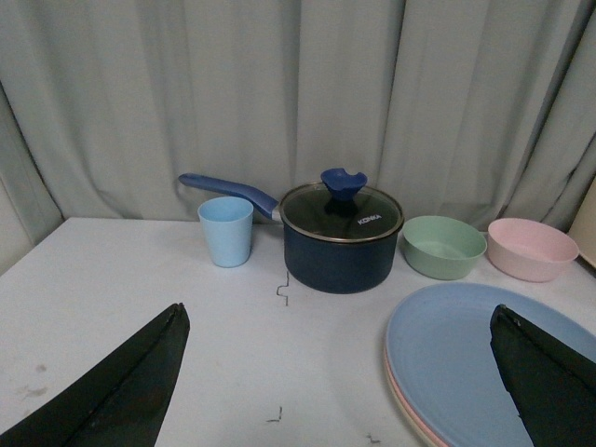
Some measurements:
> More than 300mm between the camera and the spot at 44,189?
yes
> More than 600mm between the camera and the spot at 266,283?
no
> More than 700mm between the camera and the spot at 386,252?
no
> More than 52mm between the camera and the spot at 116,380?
yes
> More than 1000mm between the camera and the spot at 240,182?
no
